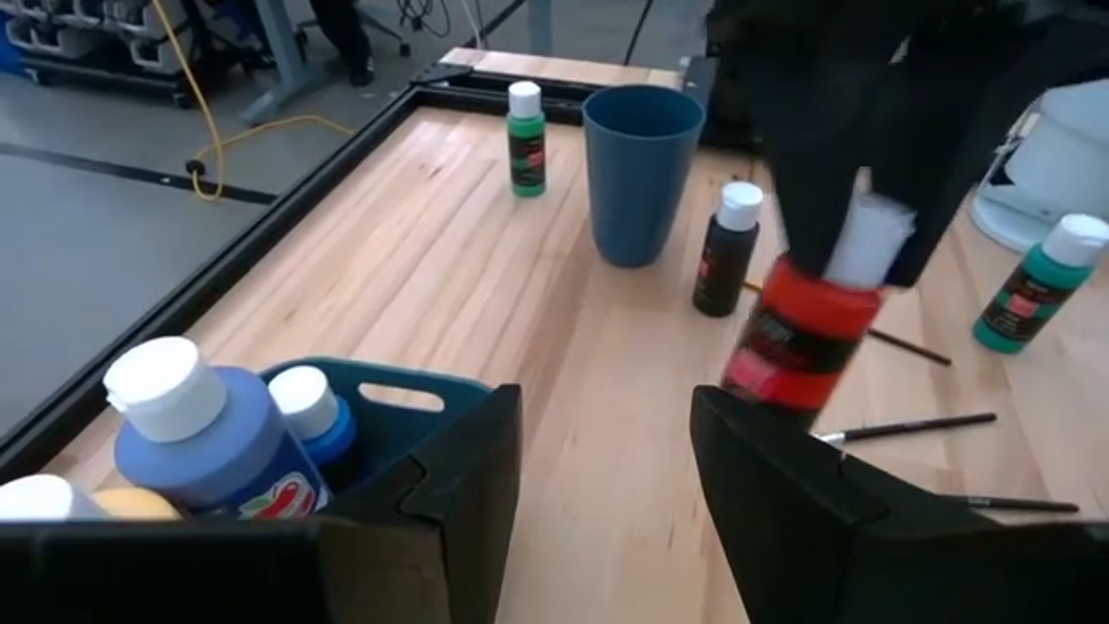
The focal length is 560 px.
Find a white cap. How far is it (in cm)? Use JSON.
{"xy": [167, 392], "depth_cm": 16.7}
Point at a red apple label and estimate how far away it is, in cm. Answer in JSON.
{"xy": [286, 503], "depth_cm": 21.2}
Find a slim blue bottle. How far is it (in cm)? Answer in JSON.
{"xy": [1052, 271], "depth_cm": 34.8}
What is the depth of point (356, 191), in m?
0.541
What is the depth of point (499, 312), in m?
0.425
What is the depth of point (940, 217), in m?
0.154
